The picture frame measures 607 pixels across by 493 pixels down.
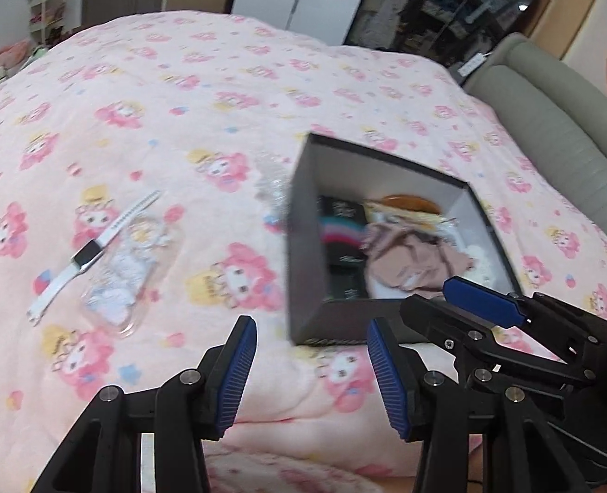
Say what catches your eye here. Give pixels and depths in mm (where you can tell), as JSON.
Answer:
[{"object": "pink blanket", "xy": [172, 102], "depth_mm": 463}, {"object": "padded grey-green headboard", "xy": [556, 129]}, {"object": "white watch", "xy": [88, 255], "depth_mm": 263}, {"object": "clear phone case", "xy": [125, 273]}]

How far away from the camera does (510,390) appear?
0.062 m

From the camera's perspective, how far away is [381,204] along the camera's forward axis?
448 mm

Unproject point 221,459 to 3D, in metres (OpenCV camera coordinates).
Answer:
(-0.056, 0.142, 0.146)

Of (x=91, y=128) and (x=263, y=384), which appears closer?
(x=263, y=384)

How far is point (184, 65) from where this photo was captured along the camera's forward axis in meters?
0.575

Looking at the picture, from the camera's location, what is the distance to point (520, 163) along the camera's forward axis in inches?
25.33

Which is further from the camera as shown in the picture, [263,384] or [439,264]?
[439,264]

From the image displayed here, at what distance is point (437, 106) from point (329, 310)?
90.2cm

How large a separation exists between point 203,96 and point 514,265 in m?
0.732

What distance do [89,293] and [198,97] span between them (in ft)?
1.425

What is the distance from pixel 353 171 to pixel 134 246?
311 mm

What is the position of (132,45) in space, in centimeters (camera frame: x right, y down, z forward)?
(-48.4, -57.0, 54.3)

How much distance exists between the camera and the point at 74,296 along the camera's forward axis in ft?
0.766

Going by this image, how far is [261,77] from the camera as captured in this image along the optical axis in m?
0.617

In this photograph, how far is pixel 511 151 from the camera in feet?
2.259

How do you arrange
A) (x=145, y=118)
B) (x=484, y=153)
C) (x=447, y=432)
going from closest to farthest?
(x=447, y=432), (x=145, y=118), (x=484, y=153)

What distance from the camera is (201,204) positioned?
1.156 ft
